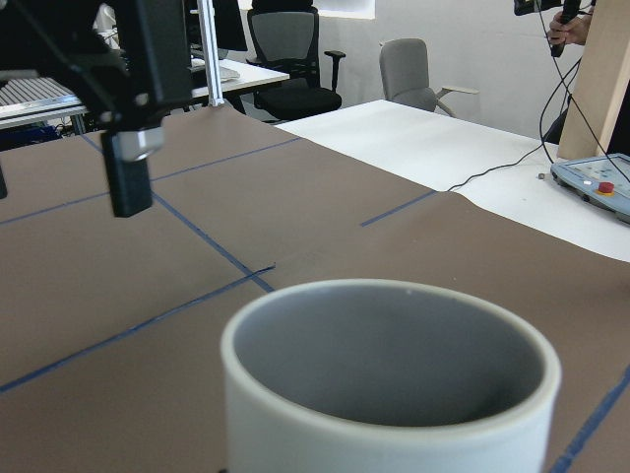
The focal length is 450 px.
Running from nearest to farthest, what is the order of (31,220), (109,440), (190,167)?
(109,440)
(31,220)
(190,167)

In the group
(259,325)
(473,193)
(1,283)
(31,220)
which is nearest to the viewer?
(259,325)

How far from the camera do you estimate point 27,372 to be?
476 millimetres

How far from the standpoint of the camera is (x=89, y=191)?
859 mm

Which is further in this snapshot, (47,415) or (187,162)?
(187,162)

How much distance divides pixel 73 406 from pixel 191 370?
0.114 m

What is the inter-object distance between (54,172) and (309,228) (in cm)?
57.9

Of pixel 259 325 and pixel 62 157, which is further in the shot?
pixel 62 157

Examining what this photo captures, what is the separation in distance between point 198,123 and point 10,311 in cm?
76.6

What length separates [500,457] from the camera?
0.119 meters

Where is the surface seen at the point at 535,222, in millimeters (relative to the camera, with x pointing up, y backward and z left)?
(26, -932, -450)

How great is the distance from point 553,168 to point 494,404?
1073 millimetres

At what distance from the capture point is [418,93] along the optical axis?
90.28 inches

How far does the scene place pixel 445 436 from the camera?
0.109 meters

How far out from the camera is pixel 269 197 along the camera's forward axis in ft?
2.712

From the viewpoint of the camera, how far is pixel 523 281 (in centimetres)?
59.7

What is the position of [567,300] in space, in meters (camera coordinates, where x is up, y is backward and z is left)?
(-0.080, -0.562, -0.310)

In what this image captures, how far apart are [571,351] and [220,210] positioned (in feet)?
1.821

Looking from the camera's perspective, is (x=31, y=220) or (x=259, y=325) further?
(x=31, y=220)

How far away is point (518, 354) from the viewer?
174 mm

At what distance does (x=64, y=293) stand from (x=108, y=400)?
21.2 centimetres

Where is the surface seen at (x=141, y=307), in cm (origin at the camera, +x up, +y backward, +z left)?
(-9.1, -56.6, 21.7)

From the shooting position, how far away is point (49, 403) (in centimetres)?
44.3
